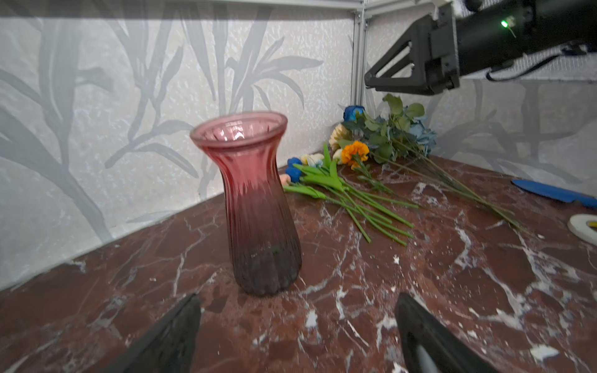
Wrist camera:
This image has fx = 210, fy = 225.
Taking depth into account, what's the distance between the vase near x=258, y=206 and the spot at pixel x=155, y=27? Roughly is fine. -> distance from the vase near x=258, y=206 to the spot at pixel x=155, y=27 is roughly 0.40 metres
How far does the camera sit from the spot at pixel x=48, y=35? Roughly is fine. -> The distance between the lens and the spot at pixel x=48, y=35 is 0.32 metres.
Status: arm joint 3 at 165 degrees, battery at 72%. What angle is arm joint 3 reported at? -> Arm joint 3 is reported at 165 degrees.
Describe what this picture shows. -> A tall vase stands on a marbled table with a bunch of cut flowers lying behind it and a black robot arm reaching in from the upper right.
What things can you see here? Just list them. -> Vase, cut flowers, robot gripper, tape roll, blue-handled tool, table
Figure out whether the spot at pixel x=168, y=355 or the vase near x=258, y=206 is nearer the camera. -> Comparing the vase near x=258, y=206 with the spot at pixel x=168, y=355, the nearer to the camera is the spot at pixel x=168, y=355.
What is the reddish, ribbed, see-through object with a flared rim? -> It is a glass vase.
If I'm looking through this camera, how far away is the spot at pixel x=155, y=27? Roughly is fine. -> Measured from the camera, the spot at pixel x=155, y=27 is 0.39 metres away.
